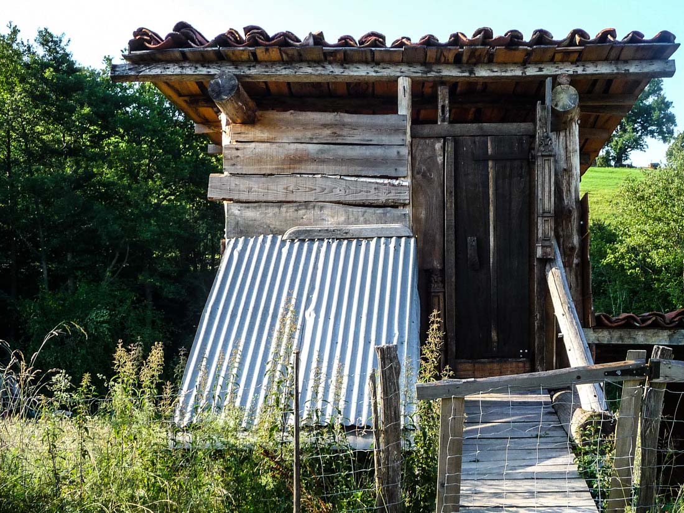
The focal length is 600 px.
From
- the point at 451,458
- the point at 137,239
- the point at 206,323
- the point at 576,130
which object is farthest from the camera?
the point at 137,239

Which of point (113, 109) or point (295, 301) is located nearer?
point (295, 301)

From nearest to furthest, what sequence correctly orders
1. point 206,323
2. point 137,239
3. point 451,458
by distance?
point 451,458
point 206,323
point 137,239

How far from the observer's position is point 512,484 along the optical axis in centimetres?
360

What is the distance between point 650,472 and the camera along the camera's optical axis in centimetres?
321

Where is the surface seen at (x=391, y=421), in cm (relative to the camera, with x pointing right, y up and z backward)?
(28, -91, -326)

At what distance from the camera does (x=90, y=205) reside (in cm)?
2186

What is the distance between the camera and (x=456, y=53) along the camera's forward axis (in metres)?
5.17

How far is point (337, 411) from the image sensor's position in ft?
12.5

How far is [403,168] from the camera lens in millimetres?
5684

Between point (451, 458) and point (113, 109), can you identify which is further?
point (113, 109)

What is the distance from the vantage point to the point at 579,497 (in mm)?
3419

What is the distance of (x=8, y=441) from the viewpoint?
3.94m

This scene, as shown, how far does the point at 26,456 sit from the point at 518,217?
450 centimetres

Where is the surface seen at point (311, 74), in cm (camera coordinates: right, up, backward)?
(-27, 163, -538)

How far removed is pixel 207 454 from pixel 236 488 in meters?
0.29

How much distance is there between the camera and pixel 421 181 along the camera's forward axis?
5902mm

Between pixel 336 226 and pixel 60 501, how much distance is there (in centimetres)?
300

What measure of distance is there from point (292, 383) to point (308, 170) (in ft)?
8.40

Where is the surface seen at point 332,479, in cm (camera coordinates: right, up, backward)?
(-5, -135, -364)

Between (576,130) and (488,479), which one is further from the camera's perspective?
(576,130)

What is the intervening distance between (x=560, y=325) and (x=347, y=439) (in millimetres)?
2187

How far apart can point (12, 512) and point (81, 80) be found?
22197 mm
